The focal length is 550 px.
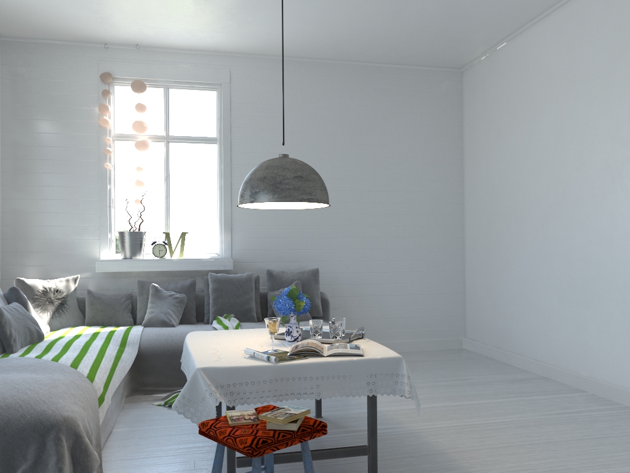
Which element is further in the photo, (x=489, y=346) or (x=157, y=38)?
(x=489, y=346)

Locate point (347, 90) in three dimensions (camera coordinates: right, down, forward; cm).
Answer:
(41, -197, 689)

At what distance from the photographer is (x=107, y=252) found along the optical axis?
6.22 m

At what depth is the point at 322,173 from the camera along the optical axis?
22.3 feet

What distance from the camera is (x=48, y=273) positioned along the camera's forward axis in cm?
609

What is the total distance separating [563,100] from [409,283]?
2.85m

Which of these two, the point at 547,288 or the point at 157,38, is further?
the point at 157,38

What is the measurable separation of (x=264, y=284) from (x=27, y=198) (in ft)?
9.26

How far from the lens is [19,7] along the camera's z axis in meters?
5.28

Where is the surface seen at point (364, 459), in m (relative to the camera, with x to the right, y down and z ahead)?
(0.31, 1.33, 3.40)

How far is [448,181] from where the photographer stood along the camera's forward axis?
7.18 m

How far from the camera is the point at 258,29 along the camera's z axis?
19.2ft

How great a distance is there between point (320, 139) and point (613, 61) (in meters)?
3.29

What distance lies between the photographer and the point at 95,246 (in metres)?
6.21

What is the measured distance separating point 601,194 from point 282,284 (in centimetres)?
333

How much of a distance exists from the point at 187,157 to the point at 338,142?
186 cm

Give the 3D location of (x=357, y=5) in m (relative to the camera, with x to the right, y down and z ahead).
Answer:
(0.41, -2.34, 5.30)

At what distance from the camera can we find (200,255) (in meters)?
6.50

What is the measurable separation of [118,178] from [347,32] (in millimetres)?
3085

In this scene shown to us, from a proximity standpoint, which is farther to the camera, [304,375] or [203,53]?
[203,53]

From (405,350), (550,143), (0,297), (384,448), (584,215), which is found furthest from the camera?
(405,350)

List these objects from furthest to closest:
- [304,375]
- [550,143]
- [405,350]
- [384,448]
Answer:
[405,350] → [550,143] → [384,448] → [304,375]

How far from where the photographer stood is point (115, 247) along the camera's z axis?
248 inches
